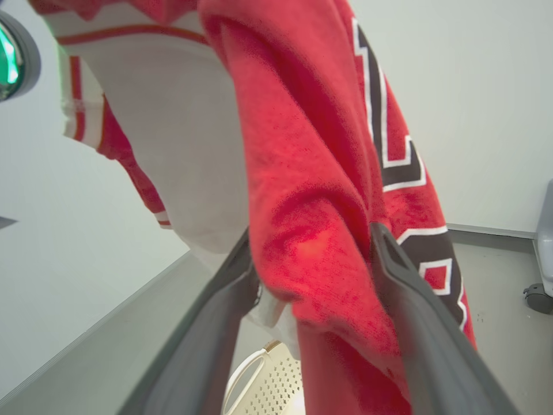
Roughly how far is the spot at (526, 96) from the cream perforated basket seen at (273, 380) in the actual scene, in meters? Round it. Format: JSON
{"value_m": 0.75}
Roughly how far is the spot at (411, 289) from the spot at (74, 345) in the actual scene, in meters? Round it. Format: JSON
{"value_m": 1.01}
Roughly how far is the spot at (549, 362) from the spot at (41, 297) in the actual scene, in meters? Round it. Format: JSON
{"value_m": 1.06}
Roughly how far is the spot at (68, 367) from the spot at (375, 25) in the actual scene, in meters? Round it. Format: JSON
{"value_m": 1.13}
How far away from the viewer does the cream perforated basket seen at (273, 380) sit, in meters? Round it. Format: JSON
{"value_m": 0.49}
camera distance: the spot at (74, 345) less than the spot at (375, 25)? Format: JSON
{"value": false}
